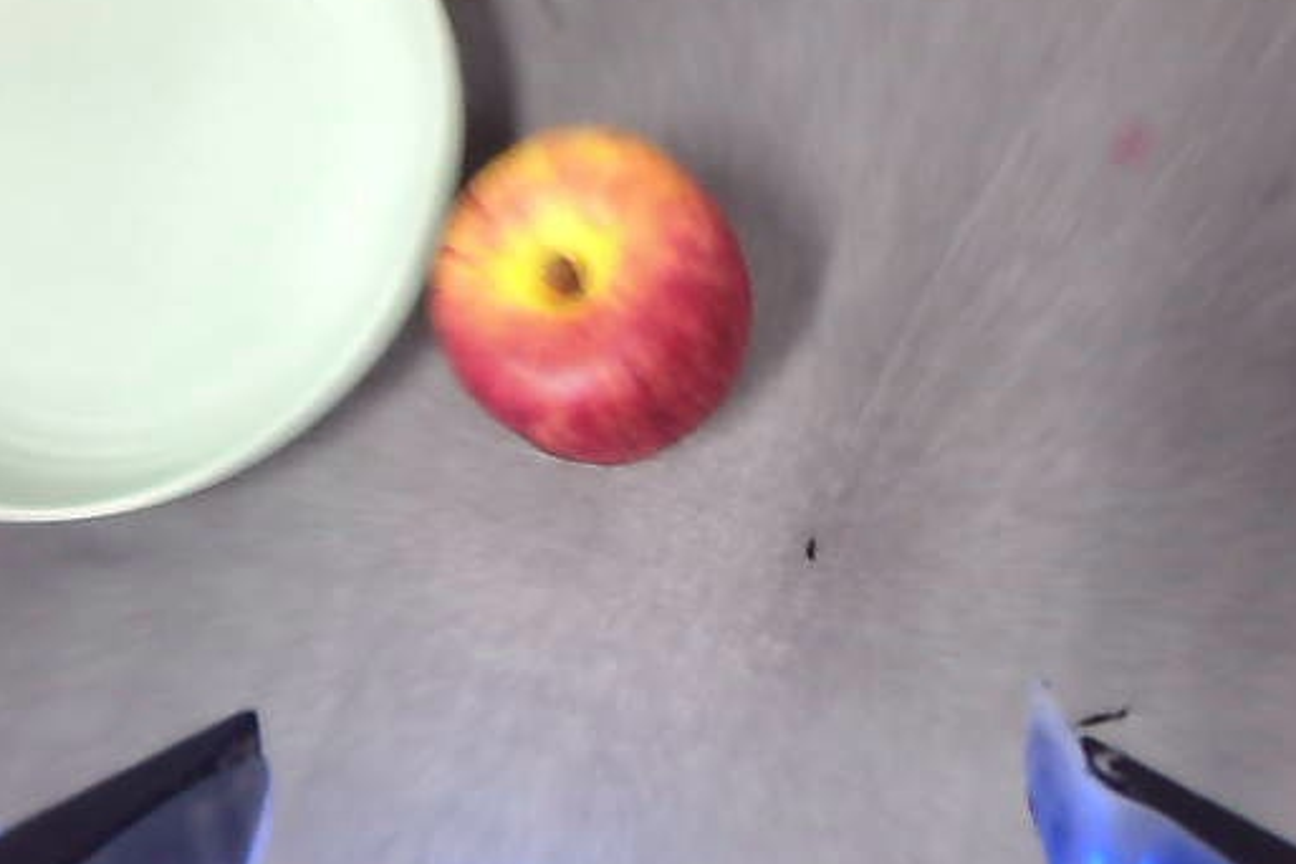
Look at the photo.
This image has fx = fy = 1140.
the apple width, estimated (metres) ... 0.072
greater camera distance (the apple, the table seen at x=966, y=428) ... table
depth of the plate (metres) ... 0.312
